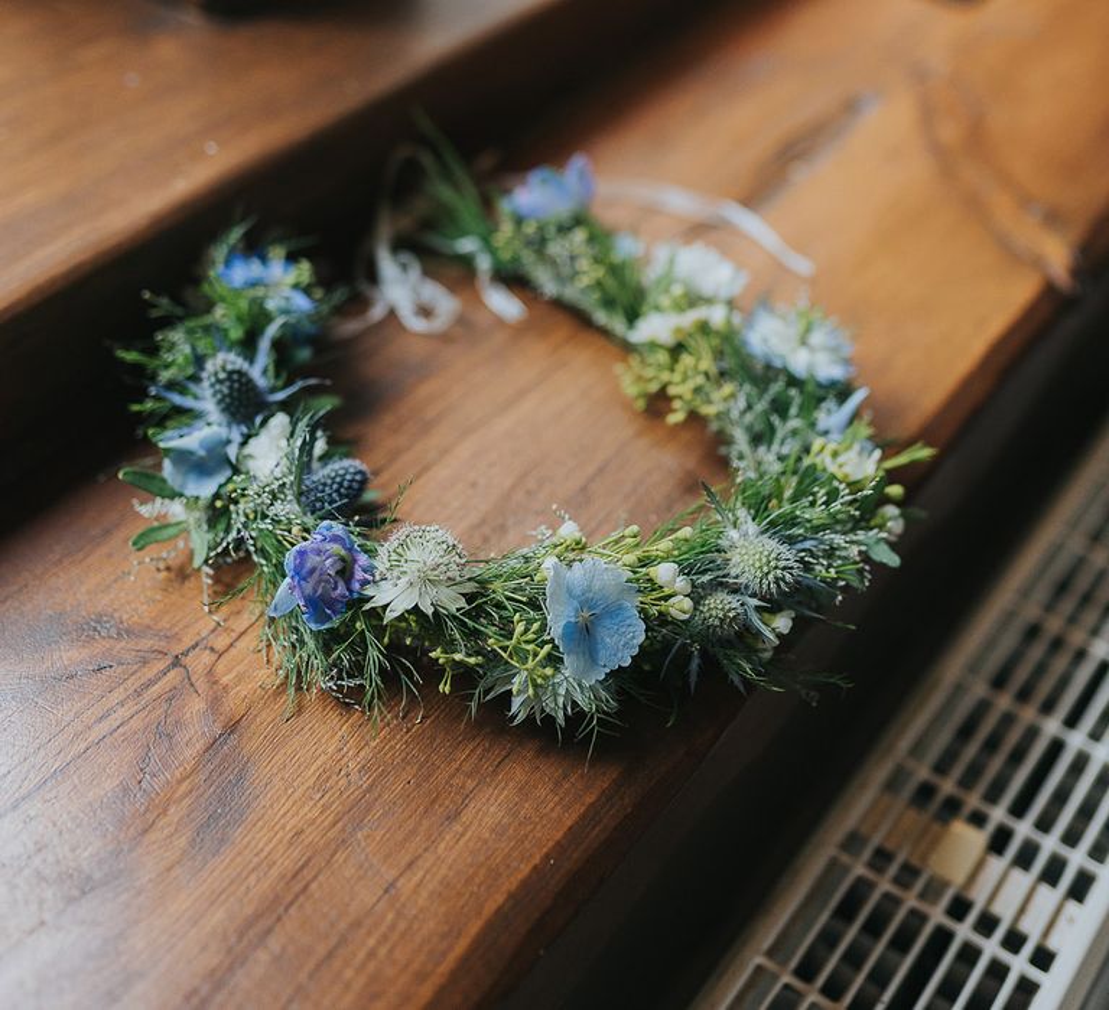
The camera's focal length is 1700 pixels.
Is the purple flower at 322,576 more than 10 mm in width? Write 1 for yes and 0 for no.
1

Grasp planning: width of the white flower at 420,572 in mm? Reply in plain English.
The white flower at 420,572 has a width of 26 mm.

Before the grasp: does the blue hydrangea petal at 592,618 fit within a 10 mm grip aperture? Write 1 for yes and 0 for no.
0

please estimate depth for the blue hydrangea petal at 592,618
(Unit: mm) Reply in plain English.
The blue hydrangea petal at 592,618 appears at a camera distance of 432 mm.

